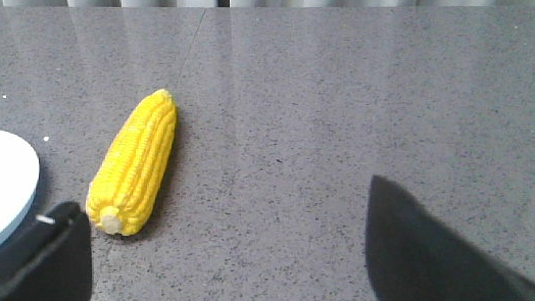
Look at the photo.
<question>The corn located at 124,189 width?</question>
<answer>Around 4.8 centimeters, I'd say.</answer>
